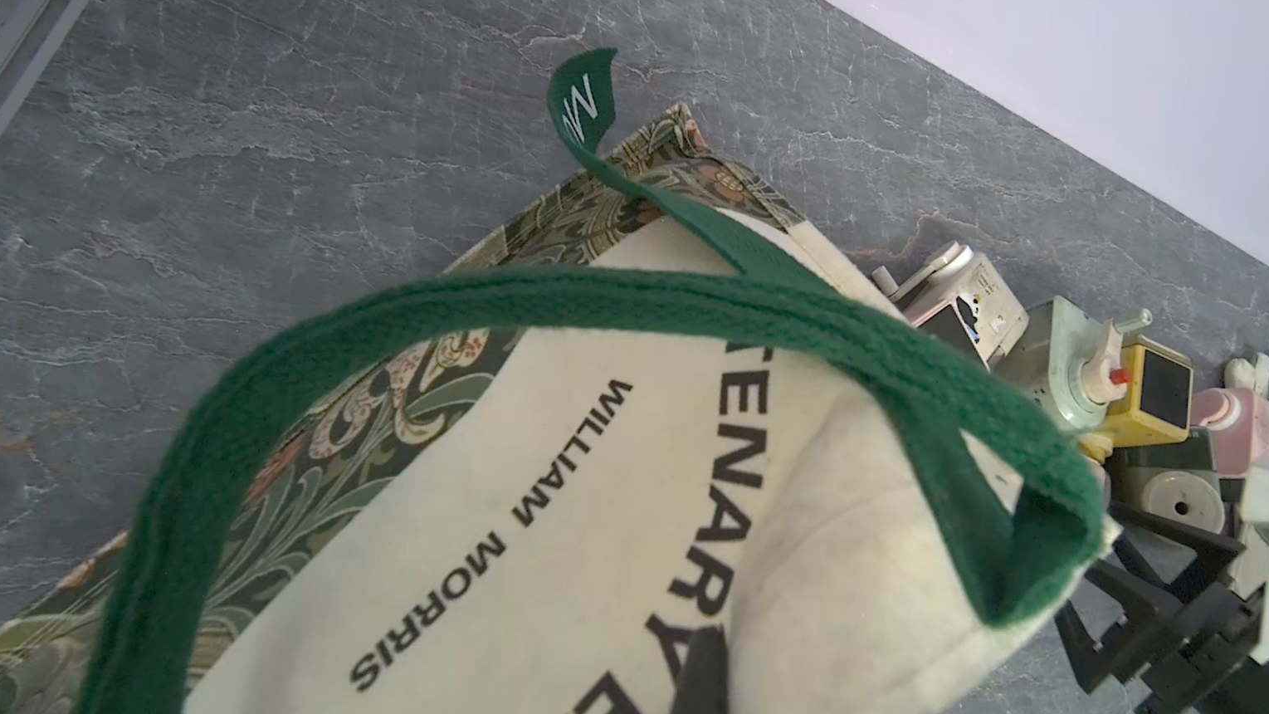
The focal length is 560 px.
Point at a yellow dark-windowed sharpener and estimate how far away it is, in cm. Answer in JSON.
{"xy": [1148, 420], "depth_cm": 36.7}
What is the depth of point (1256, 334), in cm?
58.6
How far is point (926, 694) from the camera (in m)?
0.070
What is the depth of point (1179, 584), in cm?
29.6
